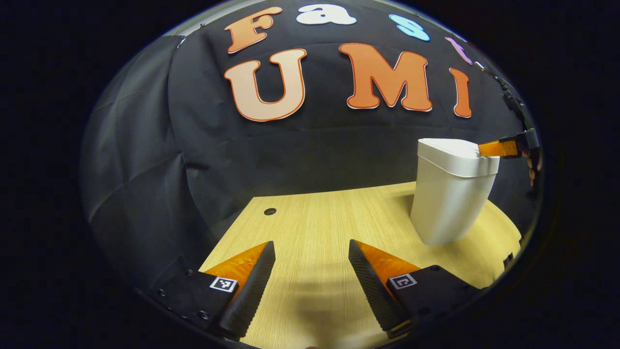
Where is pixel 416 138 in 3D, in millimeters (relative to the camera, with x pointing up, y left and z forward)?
(185, -455, 534)

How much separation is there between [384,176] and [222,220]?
2.751 ft

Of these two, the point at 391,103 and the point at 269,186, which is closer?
the point at 391,103

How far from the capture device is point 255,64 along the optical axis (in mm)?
405

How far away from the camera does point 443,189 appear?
23.3cm

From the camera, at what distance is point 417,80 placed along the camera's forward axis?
378 millimetres

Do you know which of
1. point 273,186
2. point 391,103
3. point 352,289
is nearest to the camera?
point 352,289

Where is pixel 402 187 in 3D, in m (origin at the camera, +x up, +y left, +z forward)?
(-0.057, -0.423, 0.627)

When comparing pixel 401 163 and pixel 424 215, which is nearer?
pixel 424 215

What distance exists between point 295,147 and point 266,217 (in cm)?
33.1

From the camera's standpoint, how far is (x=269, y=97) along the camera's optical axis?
0.487 metres

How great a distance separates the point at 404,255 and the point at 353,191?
1.319ft

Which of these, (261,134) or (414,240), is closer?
(414,240)

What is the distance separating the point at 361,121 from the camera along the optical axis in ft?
1.722

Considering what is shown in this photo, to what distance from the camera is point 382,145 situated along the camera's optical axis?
22.40 inches

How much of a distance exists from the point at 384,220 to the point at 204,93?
89.5 centimetres

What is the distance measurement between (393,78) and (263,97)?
0.490 m

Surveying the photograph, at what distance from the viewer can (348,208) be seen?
0.558m

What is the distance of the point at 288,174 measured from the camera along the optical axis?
662 mm

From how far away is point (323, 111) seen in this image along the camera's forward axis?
51.4 centimetres

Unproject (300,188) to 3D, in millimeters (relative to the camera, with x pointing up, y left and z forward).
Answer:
(-64, 47, 701)

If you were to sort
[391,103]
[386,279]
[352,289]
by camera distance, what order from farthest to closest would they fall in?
[391,103], [352,289], [386,279]

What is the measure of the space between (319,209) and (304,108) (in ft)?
1.401
